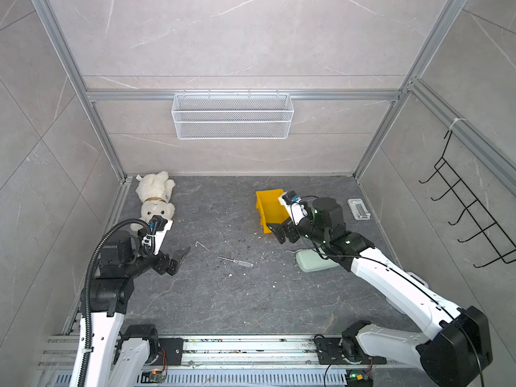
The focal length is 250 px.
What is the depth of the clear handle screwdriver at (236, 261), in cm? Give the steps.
Endpoints: (219, 256), (252, 266)
True span ≈ 13.4 cm
Span in pixels = sqrt((252 - 219)^2 + (266 - 256)^2) = 34 px
Depth = focal length * true span / span in pixels = 250 * 13.4 / 34 = 98.5 cm
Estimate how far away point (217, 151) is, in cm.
116.8
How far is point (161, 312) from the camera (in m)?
0.83
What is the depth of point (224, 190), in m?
1.17
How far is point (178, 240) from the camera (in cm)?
100.6
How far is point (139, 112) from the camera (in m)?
1.01
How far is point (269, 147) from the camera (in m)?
1.15
